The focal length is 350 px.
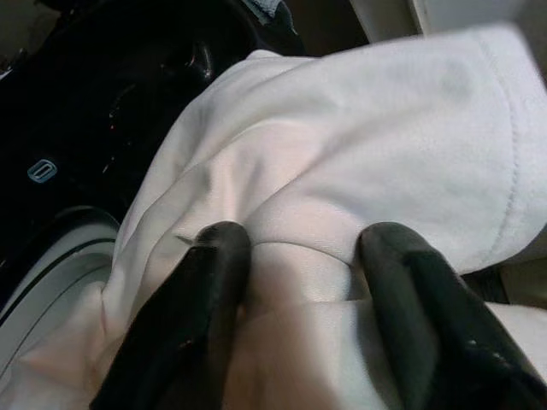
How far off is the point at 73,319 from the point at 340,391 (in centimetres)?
11.0

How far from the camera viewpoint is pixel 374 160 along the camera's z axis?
0.101 meters

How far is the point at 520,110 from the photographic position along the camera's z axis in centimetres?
9.6

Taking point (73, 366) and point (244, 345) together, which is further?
point (73, 366)

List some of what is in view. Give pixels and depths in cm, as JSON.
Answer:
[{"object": "bunched cloth", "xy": [360, 145], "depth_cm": 10.4}]

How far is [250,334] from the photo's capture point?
85mm

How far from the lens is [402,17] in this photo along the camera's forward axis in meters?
0.270

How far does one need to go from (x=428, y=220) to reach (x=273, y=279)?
0.168ft

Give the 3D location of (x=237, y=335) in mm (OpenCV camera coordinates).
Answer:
(-10, 32, 86)

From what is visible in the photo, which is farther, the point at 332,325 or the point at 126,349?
the point at 332,325

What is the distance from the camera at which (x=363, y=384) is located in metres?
0.075

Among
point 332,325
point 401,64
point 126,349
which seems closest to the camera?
point 126,349

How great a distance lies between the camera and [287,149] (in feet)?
0.382

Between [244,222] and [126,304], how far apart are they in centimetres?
6.1

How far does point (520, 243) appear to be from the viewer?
0.353 ft

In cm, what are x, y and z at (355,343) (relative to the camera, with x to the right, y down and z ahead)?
(1.8, 3.1, 7.9)

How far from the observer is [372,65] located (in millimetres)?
113

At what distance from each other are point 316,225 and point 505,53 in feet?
0.262
